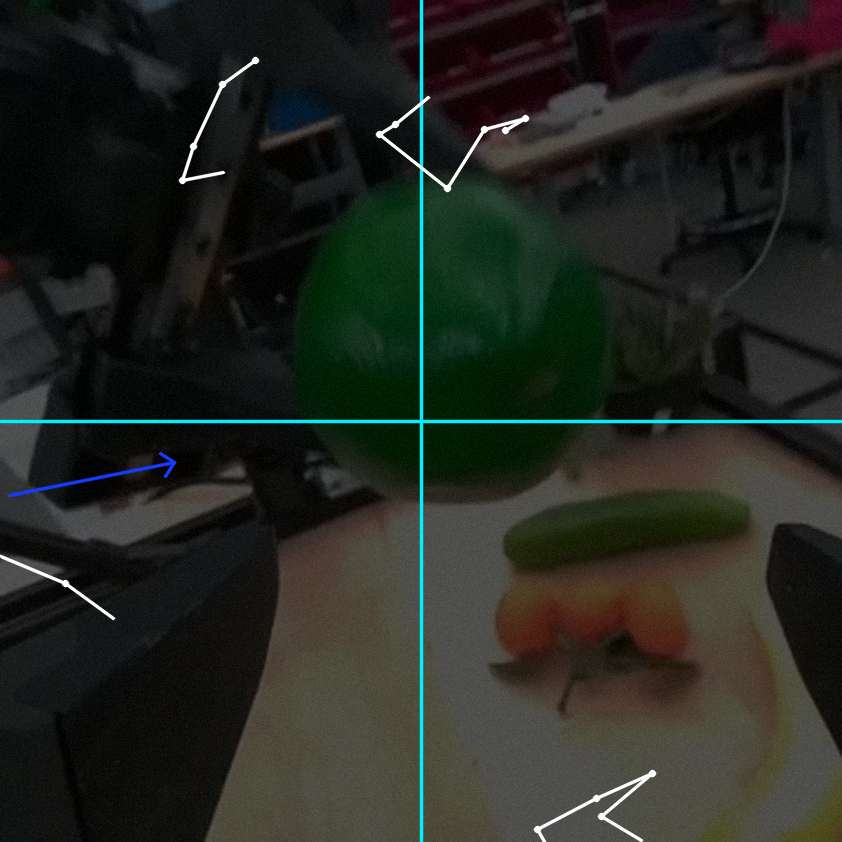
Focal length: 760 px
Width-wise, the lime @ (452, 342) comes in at 6.1 centimeters.
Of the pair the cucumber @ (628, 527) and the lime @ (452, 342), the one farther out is the cucumber.
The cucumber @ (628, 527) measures 3.9 centimeters across.
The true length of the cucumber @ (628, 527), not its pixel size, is 16.2 centimeters.
